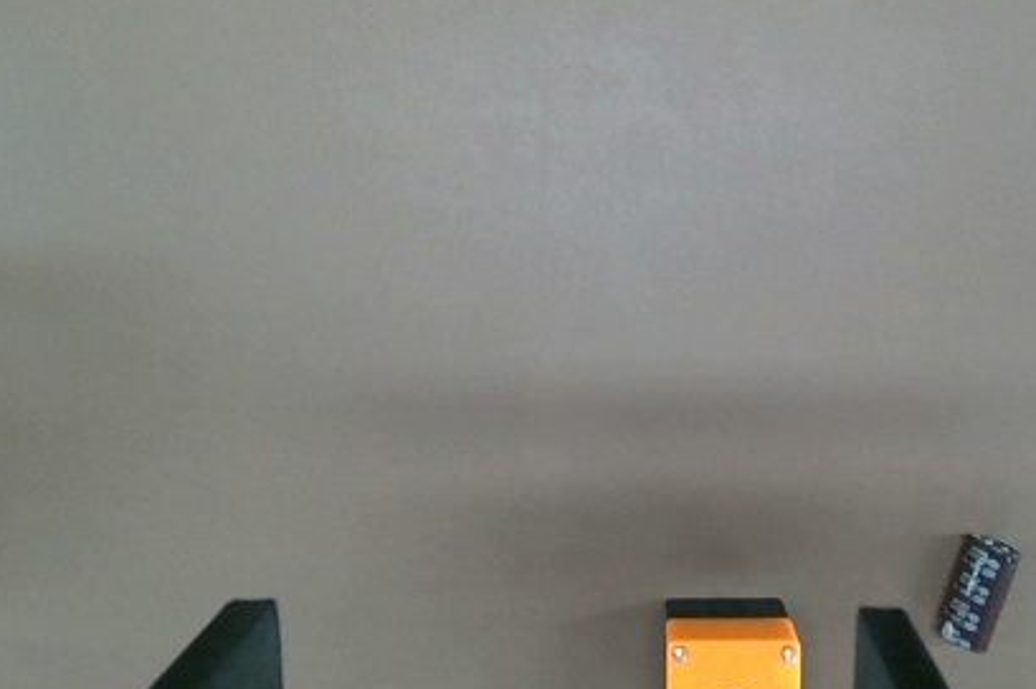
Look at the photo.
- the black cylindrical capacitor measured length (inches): 2.5
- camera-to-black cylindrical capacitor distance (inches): 22.1
